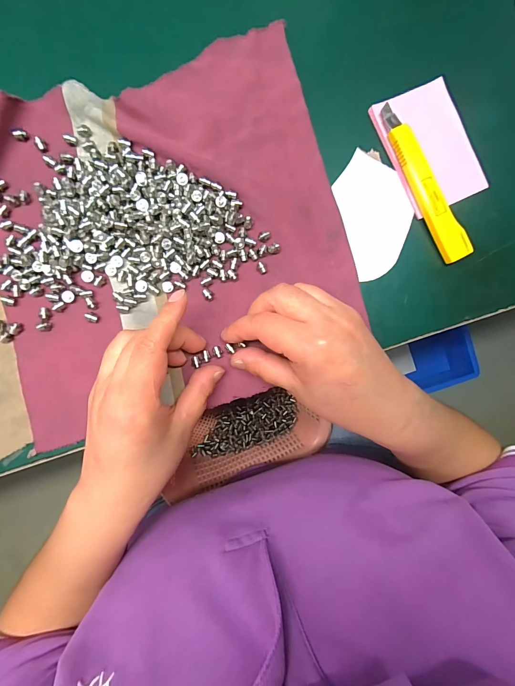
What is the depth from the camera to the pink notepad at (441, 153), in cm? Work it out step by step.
Edge pixels: (403, 93), (452, 205)
Physical size across the line of sight ≈ 9.9 cm
Size in pixels = √((452 − 403)² + (205 − 93)²) = 122 px
Focal length ≈ 330 px
Depth = focal length × physical size ÷ size in pixels = 330 × 9.9 ÷ 122 = 26.8 cm
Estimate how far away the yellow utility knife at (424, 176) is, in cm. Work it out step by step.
Edge pixels: (384, 106), (461, 259)
Physical size across the line of sight ≈ 13.4 cm
Size in pixels = √((461 − 384)² + (259 − 106)²) = 171 px
Depth = focal length × physical size ÷ size in pixels = 330 × 13.4 ÷ 171 = 25.9 cm
